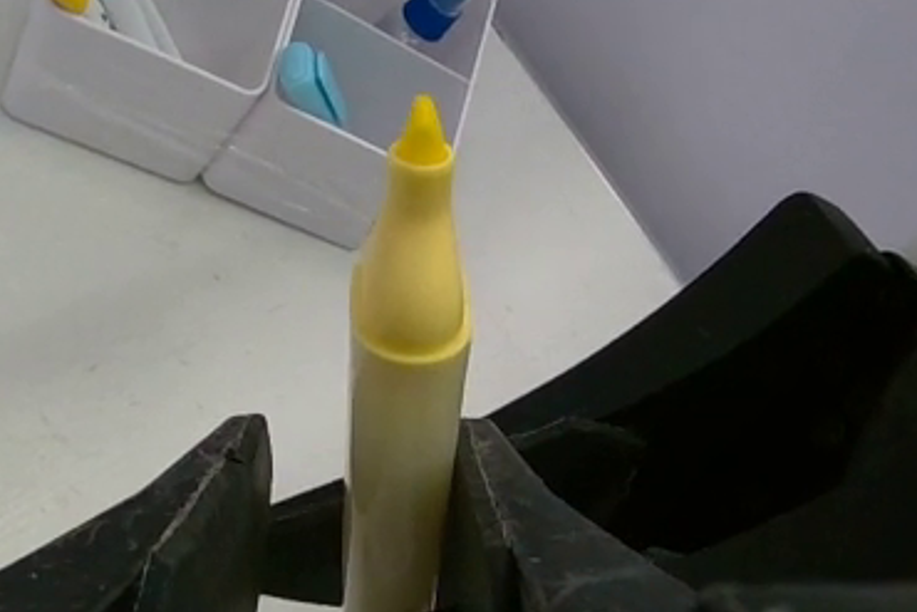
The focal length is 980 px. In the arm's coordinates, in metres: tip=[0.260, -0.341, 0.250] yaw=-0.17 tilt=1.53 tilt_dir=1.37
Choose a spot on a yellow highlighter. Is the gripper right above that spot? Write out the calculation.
Yellow highlighter: at (407, 281)
Where the gripper would land: (287, 491)
Error right in the picture ≈ -0.020 m (as if seen from straight overhead; perspective puts the point's pixel right of the landing spot)
Error up in the picture ≈ -0.007 m (as if seen from straight overhead; perspective puts the point's pixel above the landing spot)
Picture right, in the arm's axes = (cos(yaw), sin(yaw)) = (cos(-0.17), sin(-0.17)) = (0.986, -0.169)
Picture up, in the arm's axes = (-sin(yaw), cos(yaw)) = (0.169, 0.986)
Move = error right × picture right + error up × picture up = -0.020 × (0.986, -0.169) + (-0.007) × (0.169, 0.986) = (-0.021, -0.004) m
Goal = tip + move = (0.260, -0.341) + (-0.021, -0.004) = (0.239, -0.345) m
Length of the move = √((-0.021)² + (-0.004)²) = 0.021 m
Lined up (within 0.02 m)? 0.021 ≥ 0.02, so no
